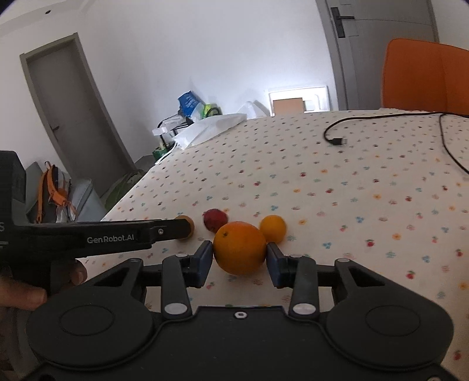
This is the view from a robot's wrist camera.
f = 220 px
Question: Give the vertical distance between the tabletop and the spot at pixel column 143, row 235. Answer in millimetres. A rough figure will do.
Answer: 64

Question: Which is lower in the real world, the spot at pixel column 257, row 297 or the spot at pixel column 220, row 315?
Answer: spot at pixel column 257, row 297

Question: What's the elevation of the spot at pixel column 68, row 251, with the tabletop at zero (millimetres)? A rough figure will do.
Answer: 92

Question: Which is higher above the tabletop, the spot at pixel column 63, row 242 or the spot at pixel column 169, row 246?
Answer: spot at pixel column 63, row 242

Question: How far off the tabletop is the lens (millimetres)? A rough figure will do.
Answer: 149

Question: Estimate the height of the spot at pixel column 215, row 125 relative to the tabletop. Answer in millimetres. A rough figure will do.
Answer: 25

